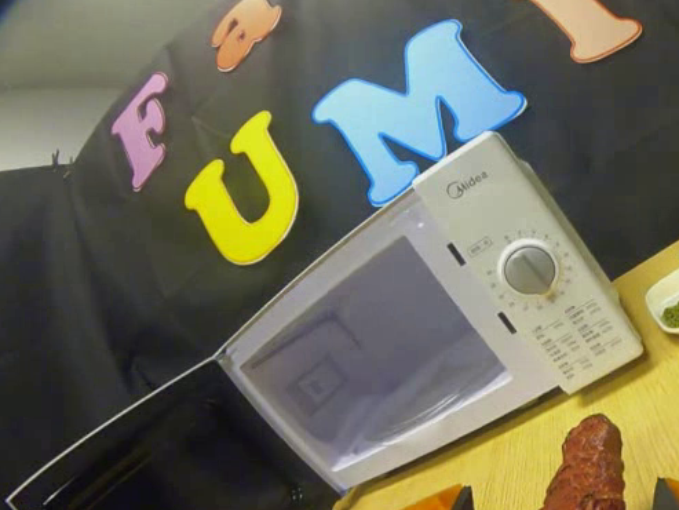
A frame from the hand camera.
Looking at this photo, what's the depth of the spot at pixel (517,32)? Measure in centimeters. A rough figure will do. approx. 73 cm
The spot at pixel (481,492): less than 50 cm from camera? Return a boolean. true
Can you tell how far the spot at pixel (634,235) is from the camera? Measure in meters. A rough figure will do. approx. 0.64 m
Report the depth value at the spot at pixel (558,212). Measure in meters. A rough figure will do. approx. 0.34 m
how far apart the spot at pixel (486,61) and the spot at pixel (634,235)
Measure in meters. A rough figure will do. approx. 0.47 m
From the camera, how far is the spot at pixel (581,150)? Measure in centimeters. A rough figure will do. approx. 68 cm
